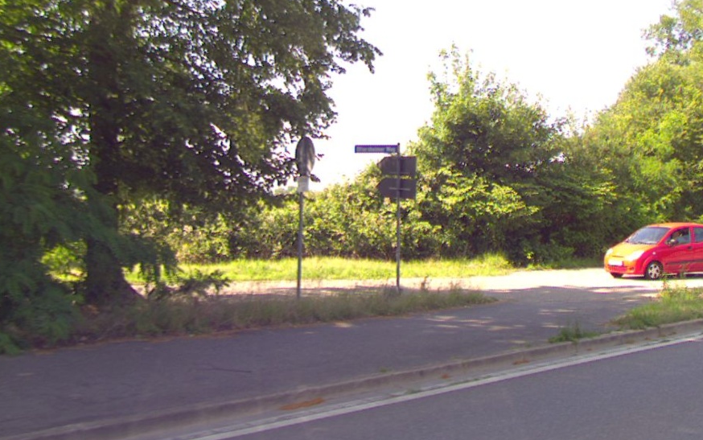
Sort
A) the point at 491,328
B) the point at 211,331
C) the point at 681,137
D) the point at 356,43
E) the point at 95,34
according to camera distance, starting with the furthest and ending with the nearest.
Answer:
the point at 681,137 → the point at 356,43 → the point at 95,34 → the point at 491,328 → the point at 211,331

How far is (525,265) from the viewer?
86.6ft

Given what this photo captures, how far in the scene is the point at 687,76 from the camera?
111 feet

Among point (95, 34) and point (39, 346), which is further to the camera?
point (95, 34)

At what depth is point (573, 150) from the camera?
102 ft

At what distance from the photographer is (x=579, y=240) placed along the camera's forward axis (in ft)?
92.2

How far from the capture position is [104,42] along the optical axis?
41.0 ft

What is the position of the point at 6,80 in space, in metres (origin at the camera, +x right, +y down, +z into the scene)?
(-4.87, -1.91, 11.06)

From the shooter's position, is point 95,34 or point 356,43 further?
point 356,43

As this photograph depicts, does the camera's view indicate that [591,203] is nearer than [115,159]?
No

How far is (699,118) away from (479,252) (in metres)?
12.1

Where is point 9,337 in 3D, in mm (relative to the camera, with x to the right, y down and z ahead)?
(-3378, 1117, 7760)

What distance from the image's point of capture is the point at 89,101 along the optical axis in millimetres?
10342

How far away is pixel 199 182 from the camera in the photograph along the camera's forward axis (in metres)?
11.4

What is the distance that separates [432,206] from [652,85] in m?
14.0

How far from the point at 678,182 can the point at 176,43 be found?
24.5 metres

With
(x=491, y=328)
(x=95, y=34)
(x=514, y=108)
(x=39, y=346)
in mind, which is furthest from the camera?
(x=514, y=108)

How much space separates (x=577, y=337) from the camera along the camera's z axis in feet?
31.2

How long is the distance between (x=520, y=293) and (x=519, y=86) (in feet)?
43.2

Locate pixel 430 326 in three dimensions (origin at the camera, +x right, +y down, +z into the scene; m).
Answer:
(1.03, 1.35, 10.57)

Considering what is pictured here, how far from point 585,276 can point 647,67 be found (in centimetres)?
1531

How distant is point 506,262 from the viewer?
25555mm

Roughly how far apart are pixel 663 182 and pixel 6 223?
26.8 m
